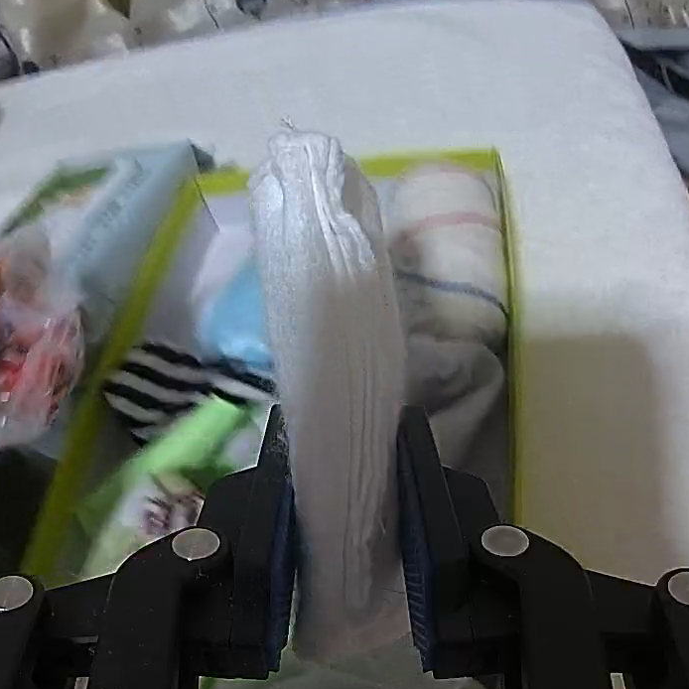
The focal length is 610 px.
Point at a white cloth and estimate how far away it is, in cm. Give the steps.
Pixel: (331, 307)
Edge pixels: (279, 399), (403, 387)
Size in the image = sqrt((403 - 279)^2 + (399 - 387)^2) = 125 px
Actual size: about 2.2 cm
Distance from the camera = focal length * actual size / size in the image = 610 * 2.2 / 125 = 10.7 cm
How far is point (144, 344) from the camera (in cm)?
23.1
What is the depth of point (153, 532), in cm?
13.8
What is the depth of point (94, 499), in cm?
18.8
